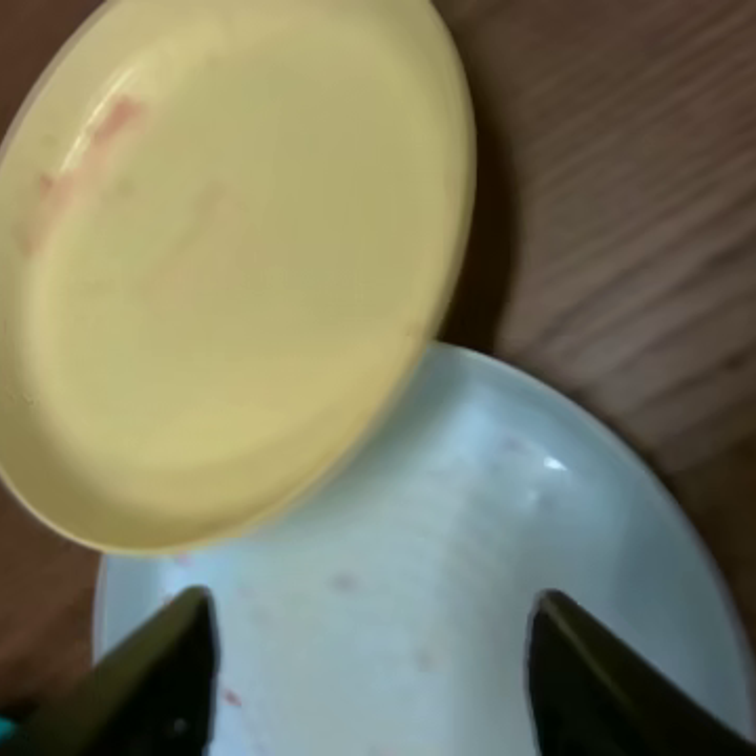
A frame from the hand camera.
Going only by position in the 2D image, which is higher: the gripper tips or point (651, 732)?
The gripper tips.

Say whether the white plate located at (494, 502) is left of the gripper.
Nope.

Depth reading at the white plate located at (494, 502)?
17.9 centimeters.

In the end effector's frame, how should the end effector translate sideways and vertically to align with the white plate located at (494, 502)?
Right 3.2 centimeters, then down 3.4 centimeters.

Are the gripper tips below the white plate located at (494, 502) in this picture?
Yep.

